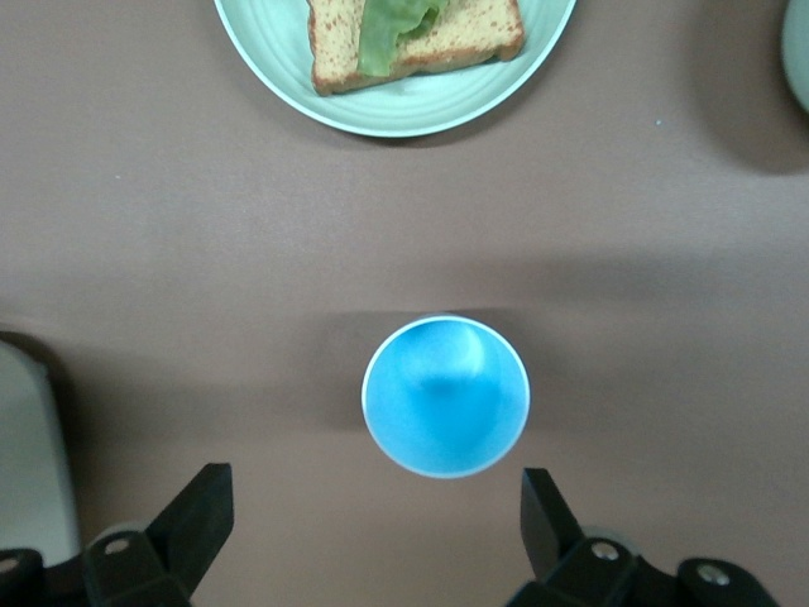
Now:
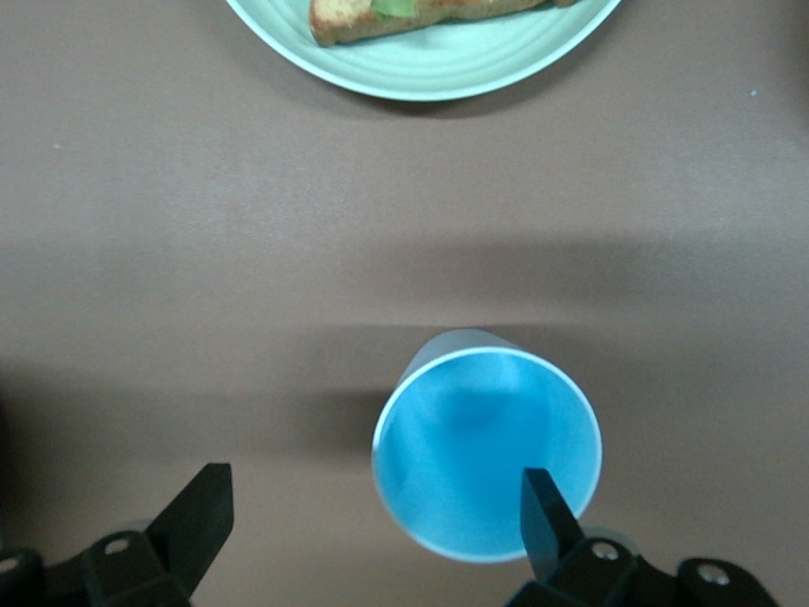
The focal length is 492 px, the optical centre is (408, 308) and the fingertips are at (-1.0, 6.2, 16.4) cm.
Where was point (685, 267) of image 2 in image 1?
[614, 260]
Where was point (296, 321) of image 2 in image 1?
[305, 310]
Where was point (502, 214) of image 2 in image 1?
[466, 221]
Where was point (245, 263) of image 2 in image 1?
[265, 264]
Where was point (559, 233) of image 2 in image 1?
[512, 235]
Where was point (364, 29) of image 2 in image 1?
[353, 83]
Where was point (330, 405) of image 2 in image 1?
[334, 379]
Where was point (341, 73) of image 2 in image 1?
[336, 117]
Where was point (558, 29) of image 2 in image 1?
[503, 77]
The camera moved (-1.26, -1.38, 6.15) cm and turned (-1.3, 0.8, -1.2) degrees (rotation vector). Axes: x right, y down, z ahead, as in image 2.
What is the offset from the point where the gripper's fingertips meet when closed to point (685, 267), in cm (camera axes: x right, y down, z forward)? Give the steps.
Same point in image 1: (614, 260)
Lens distortion: small
Without the rotation = (614, 260) rotated by (1.3, -0.8, 1.2) degrees = (608, 253)
Disparity in x = 608 − 685 = -77 px
Pixels from centre = 608 − 408 = 200 px
Depth = (focal length × move right − pixels from centre × move ahead) ÷ disparity = (492 × (-1.26) − 200 × 6.15) ÷ (-77) = (-619.92 − 1230) ÷ (-77) = -1849.92 ÷ (-77) = 24.0 cm
Right of the camera ≈ 13.7 cm
Down from the camera ≈ -2.0 cm
From the fingertips = (right, down, depth) − fingertips = (13.7, -2.0, 24.0) − (-1.0, 6.2, 16.4) = (14.7, -8.2, 7.6) cm
Between the fingers? no
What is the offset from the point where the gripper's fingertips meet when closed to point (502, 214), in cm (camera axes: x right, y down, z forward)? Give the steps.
Same point in image 1: (466, 221)
Lens distortion: small
Without the rotation = (466, 221) rotated by (1.3, -0.8, 1.2) degrees = (461, 211)
Disparity in x = 461 − 502 = -41 px
Pixels from centre = 461 − 408 = 53 px
Depth = (focal length × move right − pixels from centre × move ahead) ÷ disparity = (492 × (-1.26) − 53 × 6.15) ÷ (-41) = (-619.92 − 325.95) ÷ (-41) = -945.87 ÷ (-41) = 23.1 cm
Right of the camera = (x − centre x) × depth ÷ focal length = (502 − 408) × 23.1 ÷ 492 = 4.4 cm
Down from the camera = (y − centre y) × depth ÷ focal length = (214 − 308) × 23.1 ÷ 492 = -4.4 cm
From the fingertips = (right, down, depth) − fingertips = (4.4, -4.4, 23.1) − (-1.0, 6.2, 16.4) = (5.4, -10.6, 6.7) cm
Between the fingers? no
